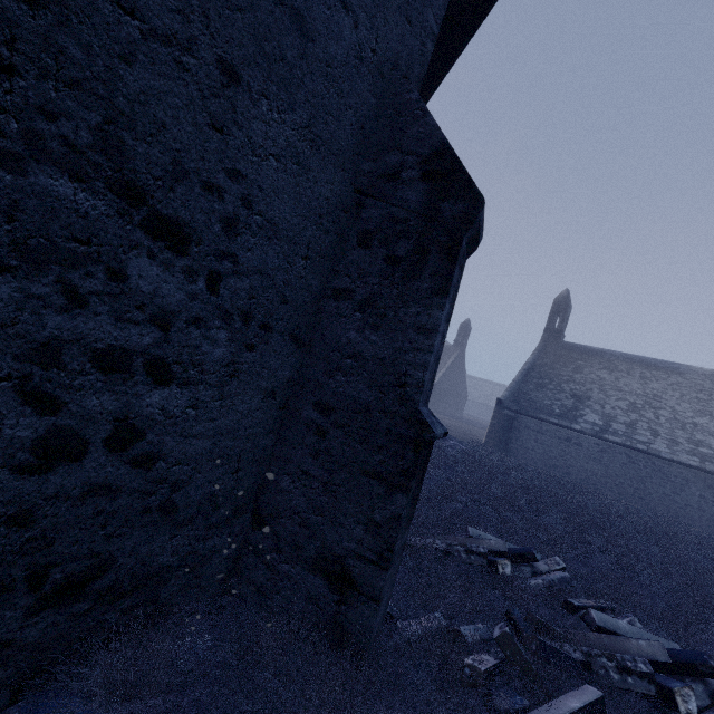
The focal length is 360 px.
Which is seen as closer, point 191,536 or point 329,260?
point 191,536

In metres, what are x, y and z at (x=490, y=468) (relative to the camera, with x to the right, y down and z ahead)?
(4.92, 4.10, 13.17)

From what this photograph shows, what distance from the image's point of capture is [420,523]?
239 inches

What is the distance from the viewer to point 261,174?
2.39 metres

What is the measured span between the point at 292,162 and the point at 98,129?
121 centimetres

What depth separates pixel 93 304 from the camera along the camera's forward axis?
1828 millimetres

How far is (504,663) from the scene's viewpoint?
3.32m

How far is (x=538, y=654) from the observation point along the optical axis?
3.34 meters

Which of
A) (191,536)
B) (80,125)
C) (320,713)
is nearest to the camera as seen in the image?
(80,125)

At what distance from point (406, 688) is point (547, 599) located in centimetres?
333

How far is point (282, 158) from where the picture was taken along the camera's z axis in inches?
98.2

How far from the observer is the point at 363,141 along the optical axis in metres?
3.07

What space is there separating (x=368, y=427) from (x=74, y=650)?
7.55ft

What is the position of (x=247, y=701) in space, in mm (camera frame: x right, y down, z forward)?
(-700, 2192, 2273)

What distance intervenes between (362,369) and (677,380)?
2801 centimetres

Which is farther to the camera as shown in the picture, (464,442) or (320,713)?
(464,442)

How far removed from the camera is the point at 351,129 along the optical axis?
9.64ft

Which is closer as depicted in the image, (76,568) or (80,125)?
(80,125)

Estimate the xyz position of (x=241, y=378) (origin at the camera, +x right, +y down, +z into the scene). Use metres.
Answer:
(-0.86, 0.16, 2.66)

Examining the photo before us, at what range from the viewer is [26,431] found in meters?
1.74

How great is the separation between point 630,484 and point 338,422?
2242 centimetres

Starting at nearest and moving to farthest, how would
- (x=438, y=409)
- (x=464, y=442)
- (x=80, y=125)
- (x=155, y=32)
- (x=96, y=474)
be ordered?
(x=80, y=125) → (x=155, y=32) → (x=96, y=474) → (x=464, y=442) → (x=438, y=409)

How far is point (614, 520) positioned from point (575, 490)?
3.34 m
